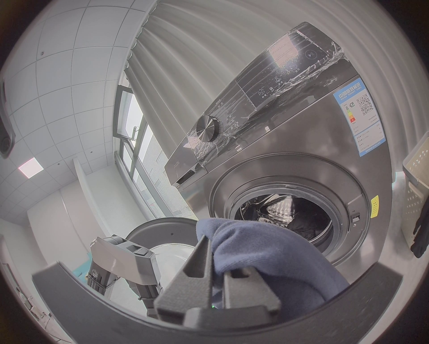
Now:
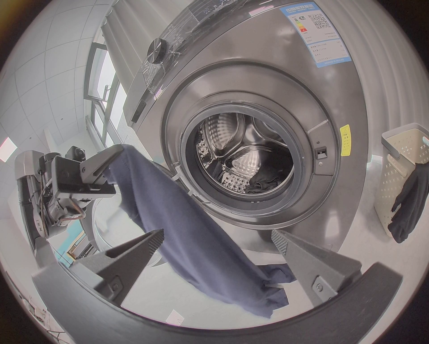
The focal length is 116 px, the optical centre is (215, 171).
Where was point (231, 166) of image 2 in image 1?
[266, 212]
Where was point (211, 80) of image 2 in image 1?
[263, 164]
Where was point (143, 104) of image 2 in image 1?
[191, 173]
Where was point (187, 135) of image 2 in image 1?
[238, 206]
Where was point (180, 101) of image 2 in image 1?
[232, 177]
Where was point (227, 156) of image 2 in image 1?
[261, 203]
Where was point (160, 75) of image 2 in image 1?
[213, 153]
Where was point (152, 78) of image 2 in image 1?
[203, 154]
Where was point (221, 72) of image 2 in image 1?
[275, 160]
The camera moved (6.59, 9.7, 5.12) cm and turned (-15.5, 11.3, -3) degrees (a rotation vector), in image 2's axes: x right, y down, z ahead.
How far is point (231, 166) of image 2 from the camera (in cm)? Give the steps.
Match in image 1: (266, 212)
Lens distortion: too large to triangulate
Estimated depth ≈ 65.3 cm
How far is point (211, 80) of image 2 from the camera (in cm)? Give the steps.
Match in image 1: (263, 164)
Lens distortion: too large to triangulate
Estimated depth ≈ 17.8 cm
